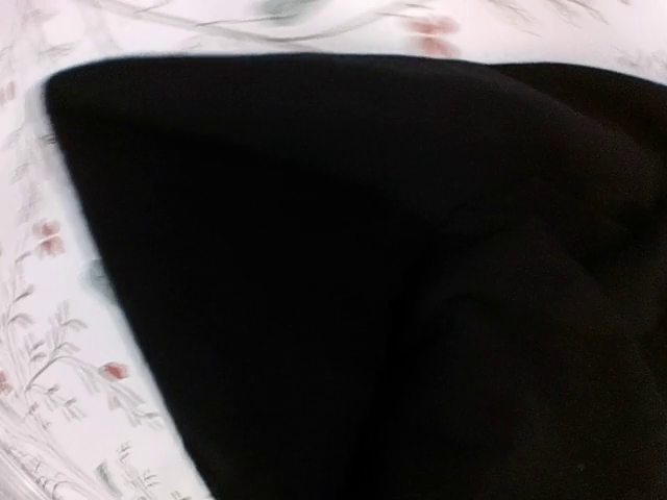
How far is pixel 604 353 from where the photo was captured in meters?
0.094

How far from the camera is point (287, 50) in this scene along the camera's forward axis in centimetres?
8.4

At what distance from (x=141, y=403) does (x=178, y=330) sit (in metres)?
0.042

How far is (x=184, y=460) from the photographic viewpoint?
0.119 m

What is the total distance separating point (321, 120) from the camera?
8.8cm

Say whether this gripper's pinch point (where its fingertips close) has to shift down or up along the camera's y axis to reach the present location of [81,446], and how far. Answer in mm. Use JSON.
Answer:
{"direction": "down", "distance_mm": 45}

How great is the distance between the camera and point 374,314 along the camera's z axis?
101 mm

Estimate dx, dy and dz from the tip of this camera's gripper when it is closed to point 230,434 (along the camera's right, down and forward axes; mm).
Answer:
(-39, 14, 18)

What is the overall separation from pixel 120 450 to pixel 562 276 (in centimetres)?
18.7

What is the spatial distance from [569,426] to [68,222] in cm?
19.2

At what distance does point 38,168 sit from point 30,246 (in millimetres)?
31

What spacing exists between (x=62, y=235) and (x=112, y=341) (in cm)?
4.2

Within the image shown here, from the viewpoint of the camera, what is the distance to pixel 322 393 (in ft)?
0.348

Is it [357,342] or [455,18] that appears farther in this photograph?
[357,342]

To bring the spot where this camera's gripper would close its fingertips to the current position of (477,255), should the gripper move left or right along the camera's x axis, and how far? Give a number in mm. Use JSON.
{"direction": "right", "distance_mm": 38}

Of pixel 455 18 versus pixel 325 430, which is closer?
pixel 455 18

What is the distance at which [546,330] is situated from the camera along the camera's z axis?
95mm

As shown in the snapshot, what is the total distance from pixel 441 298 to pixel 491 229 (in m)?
0.024

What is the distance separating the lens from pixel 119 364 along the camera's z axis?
11.0 cm

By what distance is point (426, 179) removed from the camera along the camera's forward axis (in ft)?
0.297

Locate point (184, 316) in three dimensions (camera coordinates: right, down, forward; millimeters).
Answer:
(-47, 21, 103)

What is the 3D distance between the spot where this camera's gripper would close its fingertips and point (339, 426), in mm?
16

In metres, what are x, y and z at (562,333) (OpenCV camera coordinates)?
(0.072, 0.027, 0.095)

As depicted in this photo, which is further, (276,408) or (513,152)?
(276,408)

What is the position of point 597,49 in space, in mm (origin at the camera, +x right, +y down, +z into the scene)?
(81, -61, 77)
